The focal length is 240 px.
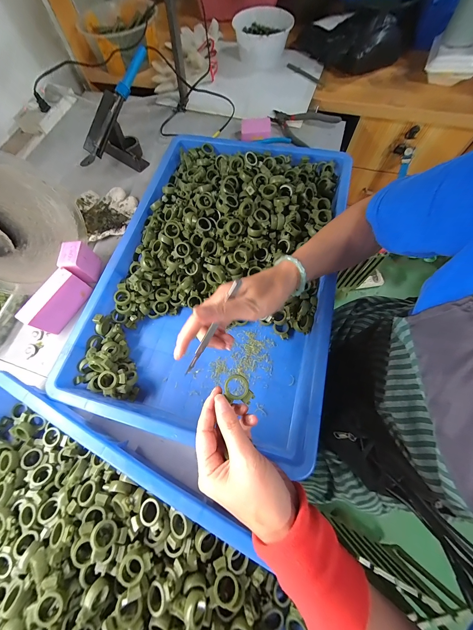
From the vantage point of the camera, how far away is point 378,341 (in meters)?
0.420

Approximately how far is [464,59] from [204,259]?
0.826 meters

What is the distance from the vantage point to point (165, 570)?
27.4 centimetres

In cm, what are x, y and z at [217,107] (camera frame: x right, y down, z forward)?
(-5.6, -57.6, 63.5)

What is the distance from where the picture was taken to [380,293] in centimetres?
125.3

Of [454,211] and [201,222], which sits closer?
[454,211]

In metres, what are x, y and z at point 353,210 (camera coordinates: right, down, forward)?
(0.159, -0.144, 0.326)

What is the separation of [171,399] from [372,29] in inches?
40.38

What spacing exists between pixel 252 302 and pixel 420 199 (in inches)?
8.82

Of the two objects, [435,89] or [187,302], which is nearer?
[187,302]

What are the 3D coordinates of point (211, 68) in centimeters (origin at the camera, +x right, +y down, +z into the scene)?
(-7.9, -76.4, 70.7)

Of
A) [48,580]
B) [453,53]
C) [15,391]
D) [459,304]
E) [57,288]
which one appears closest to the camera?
[459,304]

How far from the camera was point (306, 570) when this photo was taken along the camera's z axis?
0.634 ft

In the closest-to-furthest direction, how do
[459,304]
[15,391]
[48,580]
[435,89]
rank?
[459,304]
[48,580]
[15,391]
[435,89]

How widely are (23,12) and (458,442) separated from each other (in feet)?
4.163

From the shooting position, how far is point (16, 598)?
256 mm

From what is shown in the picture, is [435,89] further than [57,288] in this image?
Yes

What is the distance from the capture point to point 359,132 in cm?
68.9

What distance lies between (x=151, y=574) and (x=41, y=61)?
1244 millimetres

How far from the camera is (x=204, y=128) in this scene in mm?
690

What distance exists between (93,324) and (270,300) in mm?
292

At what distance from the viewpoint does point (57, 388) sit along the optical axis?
32.1cm

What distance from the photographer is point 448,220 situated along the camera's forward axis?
24.5 cm
